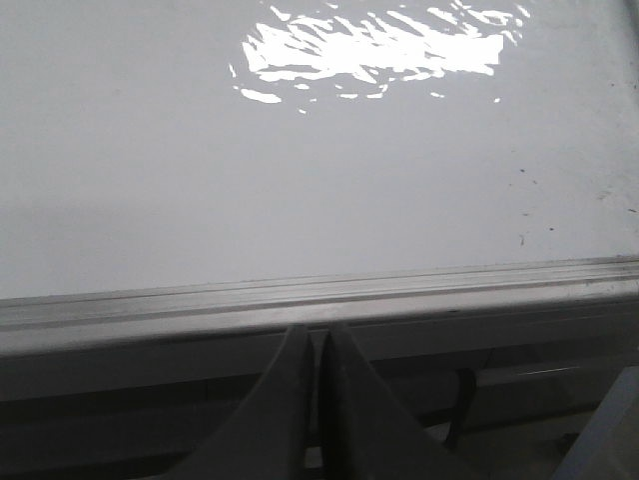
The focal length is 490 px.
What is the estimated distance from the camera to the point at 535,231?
0.706 ft

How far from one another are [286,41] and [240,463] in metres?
0.180

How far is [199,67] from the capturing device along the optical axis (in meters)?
0.201

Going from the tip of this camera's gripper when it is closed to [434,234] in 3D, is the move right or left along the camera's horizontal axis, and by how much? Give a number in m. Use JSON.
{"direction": "right", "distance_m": 0.048}

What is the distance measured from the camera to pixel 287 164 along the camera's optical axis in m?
0.199

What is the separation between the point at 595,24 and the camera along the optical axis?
23.7 centimetres

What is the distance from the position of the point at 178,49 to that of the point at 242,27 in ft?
0.092

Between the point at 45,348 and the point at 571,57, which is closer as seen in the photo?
the point at 45,348

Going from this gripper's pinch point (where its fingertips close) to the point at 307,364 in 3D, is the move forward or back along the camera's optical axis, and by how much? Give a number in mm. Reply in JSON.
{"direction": "back", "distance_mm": 24}

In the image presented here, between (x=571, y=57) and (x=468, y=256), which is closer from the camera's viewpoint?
(x=468, y=256)

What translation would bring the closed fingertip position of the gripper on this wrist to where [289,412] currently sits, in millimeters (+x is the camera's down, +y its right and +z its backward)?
(-3, -4, 40)

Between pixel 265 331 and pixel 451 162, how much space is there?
0.347 ft

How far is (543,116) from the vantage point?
224mm

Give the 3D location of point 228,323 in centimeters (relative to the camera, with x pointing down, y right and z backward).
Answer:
(3.8, -3.4, -18.1)

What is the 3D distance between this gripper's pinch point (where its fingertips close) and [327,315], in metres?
0.072

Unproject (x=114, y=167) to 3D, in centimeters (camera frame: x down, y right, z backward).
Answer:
(-2.0, -7.9, -18.9)

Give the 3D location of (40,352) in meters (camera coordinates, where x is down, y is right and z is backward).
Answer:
(0.043, -0.091, -0.162)

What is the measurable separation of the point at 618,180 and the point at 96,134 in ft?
0.741

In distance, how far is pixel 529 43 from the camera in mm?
229

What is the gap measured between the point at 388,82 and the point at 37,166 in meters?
0.143

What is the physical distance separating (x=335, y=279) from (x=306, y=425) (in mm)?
119

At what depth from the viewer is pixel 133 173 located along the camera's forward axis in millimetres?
190

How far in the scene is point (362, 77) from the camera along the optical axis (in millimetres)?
211

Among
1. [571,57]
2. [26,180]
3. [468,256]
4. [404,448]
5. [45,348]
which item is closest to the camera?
[404,448]

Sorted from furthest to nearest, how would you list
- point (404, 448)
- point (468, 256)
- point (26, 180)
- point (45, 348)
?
point (468, 256) > point (26, 180) > point (45, 348) > point (404, 448)

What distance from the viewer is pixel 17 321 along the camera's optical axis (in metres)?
0.167

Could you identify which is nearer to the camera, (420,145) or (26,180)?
(26,180)
